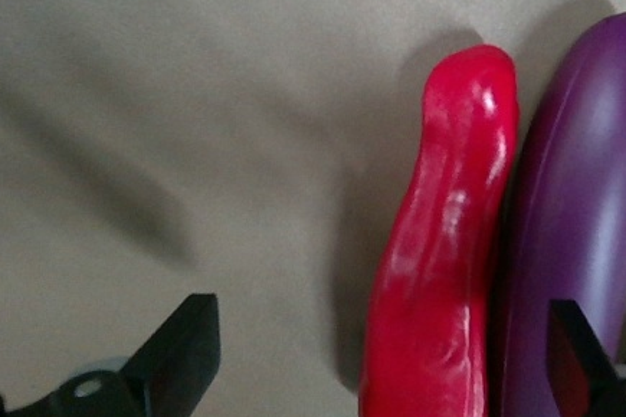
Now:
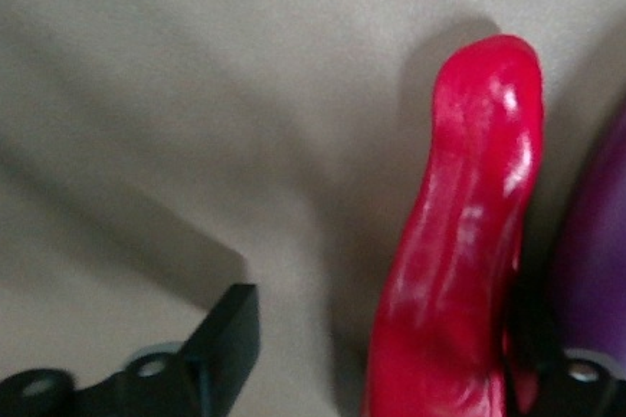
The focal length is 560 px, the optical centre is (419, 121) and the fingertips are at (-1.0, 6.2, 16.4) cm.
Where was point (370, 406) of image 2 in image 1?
[368, 368]
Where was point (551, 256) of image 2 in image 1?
[508, 231]
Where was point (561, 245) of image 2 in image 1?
[515, 221]
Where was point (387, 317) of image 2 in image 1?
[382, 289]
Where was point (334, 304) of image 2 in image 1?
[336, 279]
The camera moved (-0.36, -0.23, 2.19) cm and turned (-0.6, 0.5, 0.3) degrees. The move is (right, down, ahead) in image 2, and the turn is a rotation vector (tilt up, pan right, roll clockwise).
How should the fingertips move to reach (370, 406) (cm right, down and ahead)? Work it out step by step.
Match in image 1: (368, 368)
Lens distortion: small
Corrected for the turn = (368, 368) rotated by (0.6, -0.5, -0.3) degrees = (365, 362)
Shift in y = 362 − 406 = -44 px
Pixels from centre = 362 − 121 = 241 px
Depth = (focal length × move down − pixels from centre × move ahead) / shift = (560 × (-0.23) − 241 × 2.19) / (-44) = (-128.8 − 527.79) / (-44) = -656.59 / (-44) = 14.9 cm
Right of the camera = (x − centre x) × depth / focal length = (370 − 419) × 14.9 / 560 = -1.3 cm
Down from the camera = (y − centre y) × depth / focal length = (406 − 121) × 14.9 / 560 = 7.6 cm
From the fingertips = (right, down, depth) − fingertips = (-1.3, 7.6, 14.9) − (-1.0, 6.2, 16.4) = (-0.3, 1.4, -1.5) cm
Would the fingertips close on that exact spot? maybe
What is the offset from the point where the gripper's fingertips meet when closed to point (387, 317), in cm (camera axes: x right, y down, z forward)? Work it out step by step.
Match in image 1: (382, 289)
Lens distortion: small
Corrected for the turn = (382, 289) rotated by (0.6, -0.5, -0.3) degrees = (378, 283)
Shift in y = 283 − 317 = -34 px
Pixels from centre = 283 − 121 = 162 px
Depth = (focal length × move down − pixels from centre × move ahead) / shift = (560 × (-0.23) − 162 × 2.19) / (-34) = (-128.8 − 354.78) / (-34) = -483.58 / (-34) = 14.2 cm
Right of the camera = (x − centre x) × depth / focal length = (387 − 419) × 14.2 / 560 = -0.8 cm
Down from the camera = (y − centre y) × depth / focal length = (317 − 121) × 14.2 / 560 = 5.0 cm
From the fingertips = (right, down, depth) − fingertips = (-0.8, 5.0, 14.2) − (-1.0, 6.2, 16.4) = (0.2, -1.2, -2.2) cm
Would the fingertips close on that exact spot? maybe
